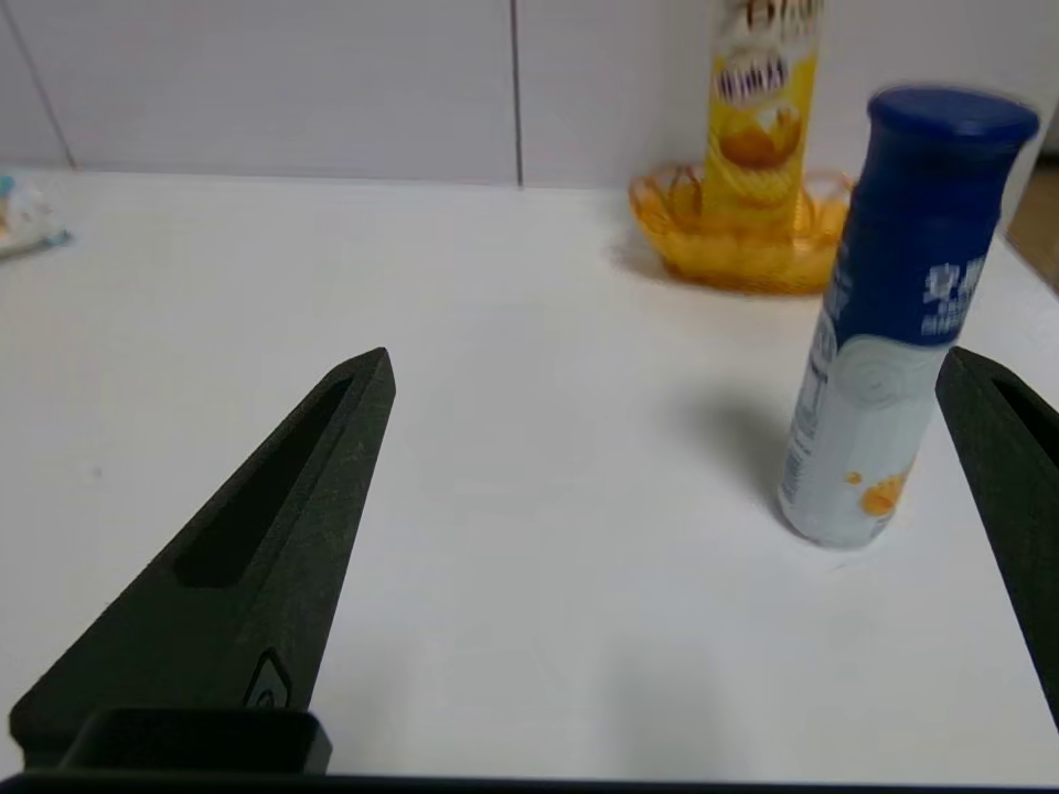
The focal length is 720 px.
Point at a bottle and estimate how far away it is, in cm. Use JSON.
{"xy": [889, 321], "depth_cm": 24.0}
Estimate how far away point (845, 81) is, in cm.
57.1
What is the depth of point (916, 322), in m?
0.237
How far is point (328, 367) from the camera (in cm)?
41.0
